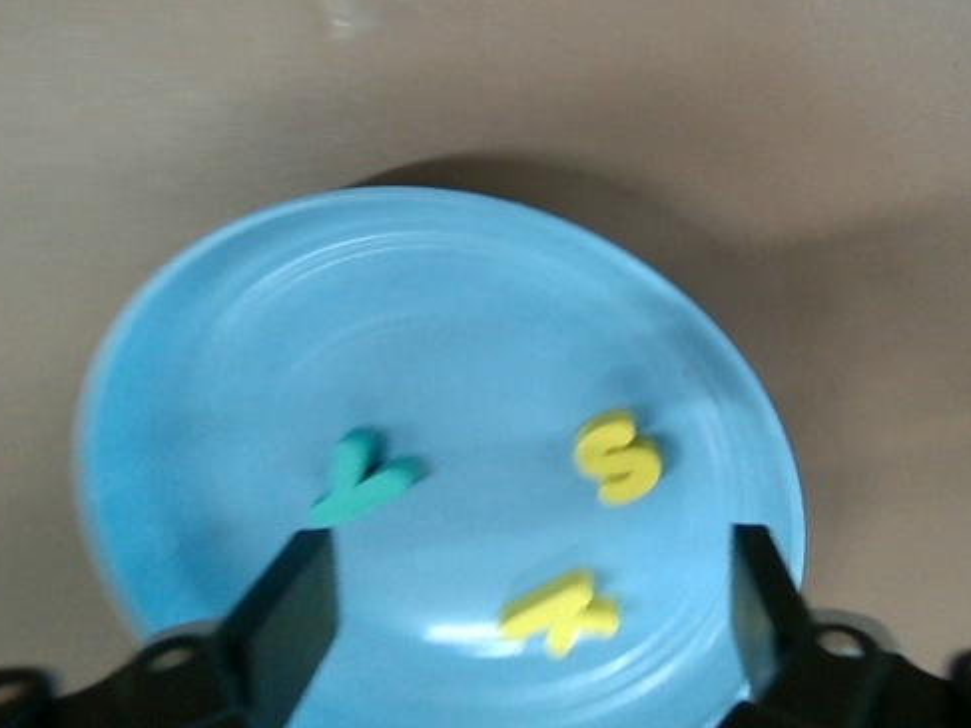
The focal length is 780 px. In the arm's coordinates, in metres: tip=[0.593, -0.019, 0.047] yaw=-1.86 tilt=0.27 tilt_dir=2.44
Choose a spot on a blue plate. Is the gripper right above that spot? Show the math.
Blue plate: at (200, 367)
Where the gripper would land: (567, 422)
Error right in the picture ≈ -0.101 m
Error up in the picture ≈ 0.016 m
Picture right, in the arm's axes = (cos(yaw), sin(yaw)) = (cos(-1.86), sin(-1.86)) = (-0.285, -0.958)
Picture up, in the arm's axes = (-sin(yaw), cos(yaw)) = (0.958, -0.285)
Move = error right × picture right + error up × picture up = -0.101 × (-0.285, -0.958) + 0.016 × (0.958, -0.285) = (0.044, 0.092) m
Target = tip + move = (0.593, -0.019) + (0.044, 0.092) = (0.637, 0.073) m
Distance to move = √(0.044² + 0.092²) = 0.102 m
Lined up (within 0.02 m)? 0.102 ≥ 0.02, so no
